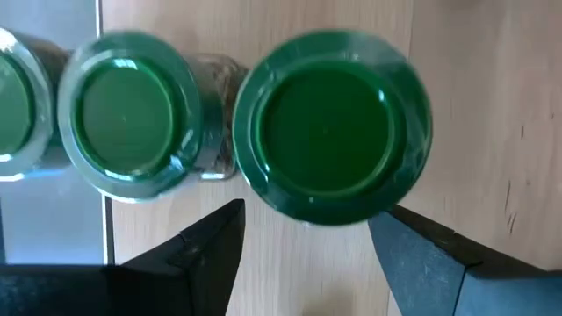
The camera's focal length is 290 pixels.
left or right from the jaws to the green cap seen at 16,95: Left.
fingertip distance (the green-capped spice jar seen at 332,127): 55 mm.
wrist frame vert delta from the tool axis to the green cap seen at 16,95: Up: 46 mm.
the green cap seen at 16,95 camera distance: 76 mm.
